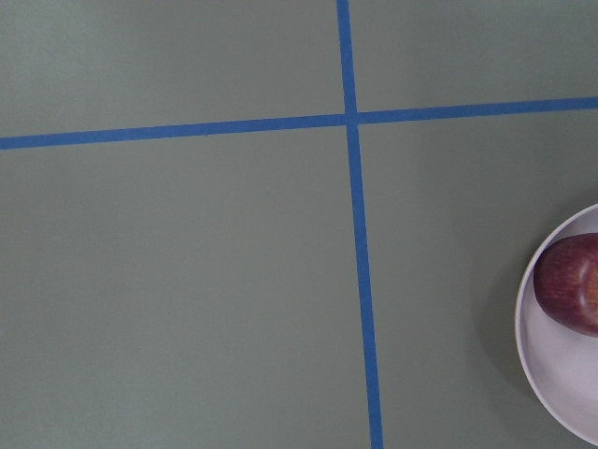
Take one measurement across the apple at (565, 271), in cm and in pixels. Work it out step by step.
Physical size ≈ 6.6 cm
Edges: (565, 238), (565, 325)
Size in the image = 325 - 238 = 87 px
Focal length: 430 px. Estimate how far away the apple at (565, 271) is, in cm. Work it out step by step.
Distance = focal length · physical size / size in the image = 430 · 6.6 / 87 = 32.6 cm
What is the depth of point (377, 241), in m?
0.361
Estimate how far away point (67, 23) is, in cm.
36.5
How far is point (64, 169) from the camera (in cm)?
36.1
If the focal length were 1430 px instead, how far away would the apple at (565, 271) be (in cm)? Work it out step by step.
Distance = focal length · physical size / size in the image = 1430 · 6.6 / 87 = 108.5 cm
